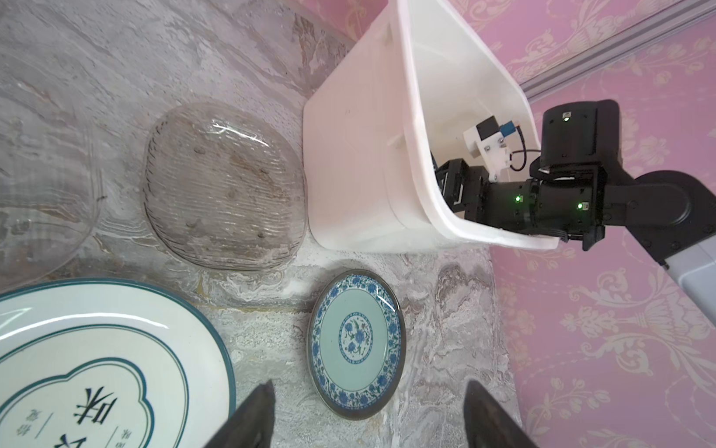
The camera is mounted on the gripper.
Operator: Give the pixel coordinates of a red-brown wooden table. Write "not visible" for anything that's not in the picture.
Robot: not visible
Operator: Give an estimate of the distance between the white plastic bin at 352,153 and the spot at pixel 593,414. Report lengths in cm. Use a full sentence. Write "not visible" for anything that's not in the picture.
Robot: The estimated distance from the spot at pixel 593,414 to the white plastic bin at 352,153 is 68.0 centimetres.
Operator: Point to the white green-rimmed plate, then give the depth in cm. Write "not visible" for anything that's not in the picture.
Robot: 66,381, 19.1 centimetres
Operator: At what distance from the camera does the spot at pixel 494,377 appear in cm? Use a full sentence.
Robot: The distance from the camera to the spot at pixel 494,377 is 55.2 centimetres.
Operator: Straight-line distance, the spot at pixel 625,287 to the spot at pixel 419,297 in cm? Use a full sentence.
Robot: As the crow flies, the spot at pixel 625,287 to the spot at pixel 419,297 is 41.8 centimetres.
